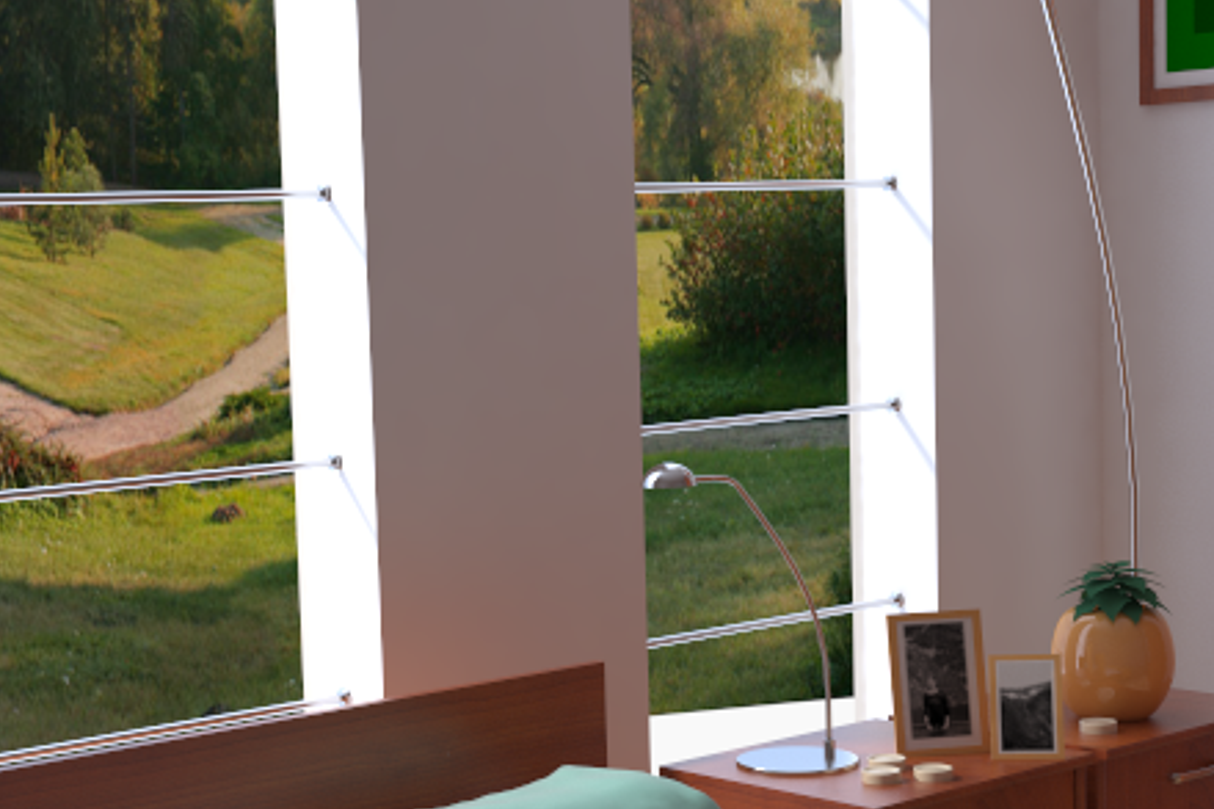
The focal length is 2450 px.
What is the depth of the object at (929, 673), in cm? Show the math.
Edges: (932, 611), (943, 756)
Actual size: about 19.4 cm
Size in the image = sqrt((943 - 932)^2 + (756 - 611)^2) = 145 px
Depth = focal length * actual size / size in the image = 2450 * 19.4 / 145 = 327.8 cm
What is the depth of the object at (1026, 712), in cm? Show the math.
Edges: (1024, 655), (1028, 757)
Actual size: about 13.6 cm
Size in the image = sqrt((1028 - 1024)^2 + (757 - 655)^2) = 102 px
Depth = focal length * actual size / size in the image = 2450 * 13.6 / 102 = 326.7 cm
